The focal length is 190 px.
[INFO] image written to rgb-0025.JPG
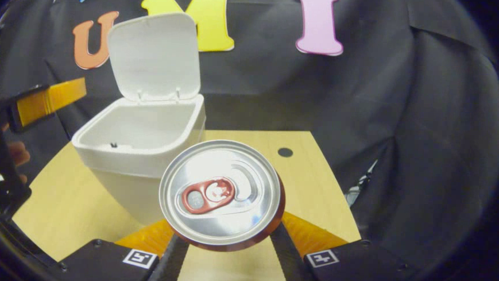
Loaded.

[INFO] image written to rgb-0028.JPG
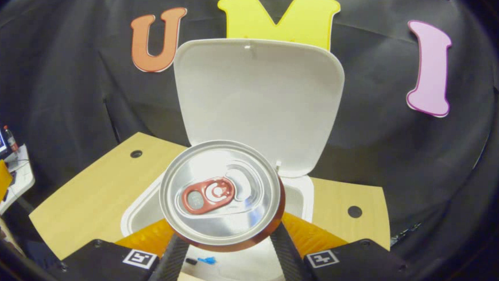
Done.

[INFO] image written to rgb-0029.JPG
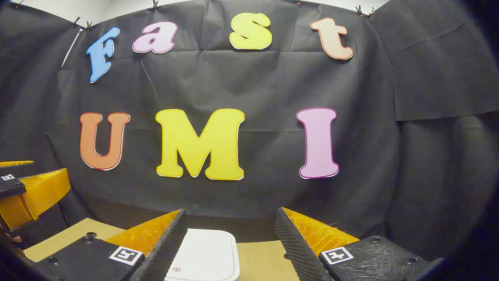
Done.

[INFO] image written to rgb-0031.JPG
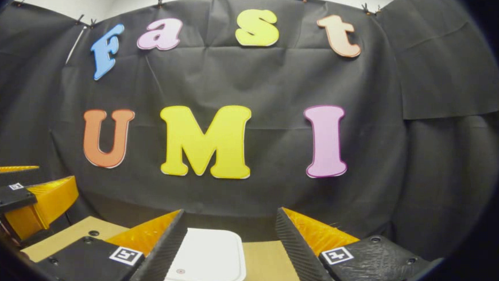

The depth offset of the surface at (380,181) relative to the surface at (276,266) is 11.6 cm.
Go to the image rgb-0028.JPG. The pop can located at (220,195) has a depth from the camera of 9.7 cm.
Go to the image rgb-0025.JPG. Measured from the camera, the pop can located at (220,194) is 9.5 cm away.
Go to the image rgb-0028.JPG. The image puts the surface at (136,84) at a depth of 65.7 cm.
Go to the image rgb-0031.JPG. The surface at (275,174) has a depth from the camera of 64.7 cm.
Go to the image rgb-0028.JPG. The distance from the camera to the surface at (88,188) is 44.4 cm.
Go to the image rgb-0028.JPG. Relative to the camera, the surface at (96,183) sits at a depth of 47.3 cm.
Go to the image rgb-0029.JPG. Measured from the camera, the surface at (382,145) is 65.8 cm away.
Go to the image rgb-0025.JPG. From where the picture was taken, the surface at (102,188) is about 41.3 cm away.
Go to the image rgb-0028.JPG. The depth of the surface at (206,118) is 22.8 cm.
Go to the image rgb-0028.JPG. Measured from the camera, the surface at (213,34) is 45.9 cm away.
